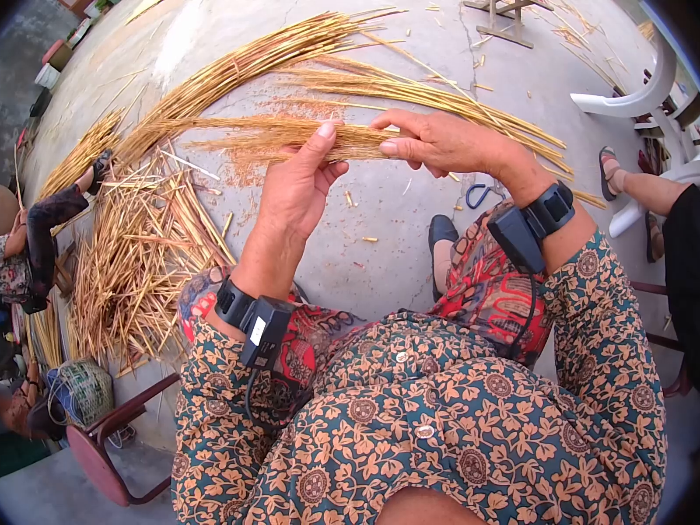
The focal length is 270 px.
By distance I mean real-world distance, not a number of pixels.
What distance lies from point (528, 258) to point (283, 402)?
351mm

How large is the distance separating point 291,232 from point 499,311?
273 millimetres

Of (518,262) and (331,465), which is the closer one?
(331,465)

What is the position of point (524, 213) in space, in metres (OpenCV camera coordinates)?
(0.168, -0.048, 0.216)

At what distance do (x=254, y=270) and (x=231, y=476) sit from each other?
192 millimetres

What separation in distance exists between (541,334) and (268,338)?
0.341 meters

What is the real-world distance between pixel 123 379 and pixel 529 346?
131.9 centimetres

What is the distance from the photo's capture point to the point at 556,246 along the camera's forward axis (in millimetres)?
209

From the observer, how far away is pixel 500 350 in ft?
1.033

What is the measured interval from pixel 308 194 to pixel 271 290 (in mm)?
99

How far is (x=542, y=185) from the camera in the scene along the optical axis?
197 millimetres

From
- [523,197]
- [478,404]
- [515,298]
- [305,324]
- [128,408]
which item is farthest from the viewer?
[128,408]

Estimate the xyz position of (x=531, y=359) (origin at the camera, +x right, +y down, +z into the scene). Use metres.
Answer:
(0.269, 0.137, 0.311)

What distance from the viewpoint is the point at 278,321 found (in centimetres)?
21.7

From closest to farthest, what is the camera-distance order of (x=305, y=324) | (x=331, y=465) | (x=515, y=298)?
(x=331, y=465) < (x=515, y=298) < (x=305, y=324)

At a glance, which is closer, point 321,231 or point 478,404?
point 478,404

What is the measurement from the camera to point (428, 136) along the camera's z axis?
0.760ft

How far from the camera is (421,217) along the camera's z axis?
27.89 inches

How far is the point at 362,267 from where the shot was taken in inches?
27.98

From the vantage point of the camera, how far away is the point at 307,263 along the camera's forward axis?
724mm

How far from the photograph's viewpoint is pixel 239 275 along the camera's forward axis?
0.245 meters

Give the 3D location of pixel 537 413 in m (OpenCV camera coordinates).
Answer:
(0.150, 0.115, 0.148)

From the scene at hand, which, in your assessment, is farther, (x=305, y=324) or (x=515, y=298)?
(x=305, y=324)
